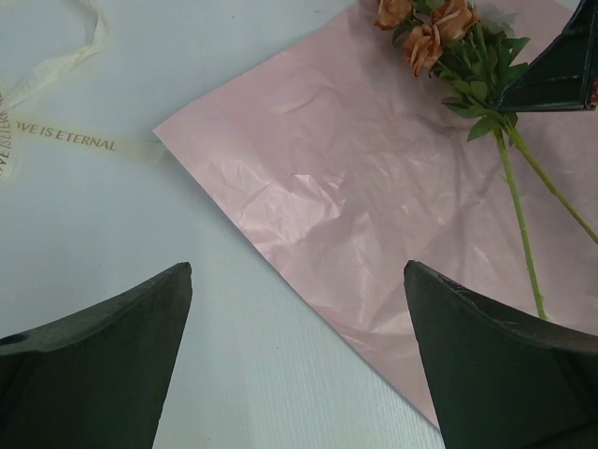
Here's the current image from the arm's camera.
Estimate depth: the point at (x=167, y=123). around 32.4 cm
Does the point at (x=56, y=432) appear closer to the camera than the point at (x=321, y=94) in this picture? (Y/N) Y
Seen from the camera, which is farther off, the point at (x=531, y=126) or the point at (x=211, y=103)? the point at (x=531, y=126)
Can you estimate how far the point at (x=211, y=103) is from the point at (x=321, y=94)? around 12.9 cm
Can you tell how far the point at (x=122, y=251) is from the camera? around 34.5 cm
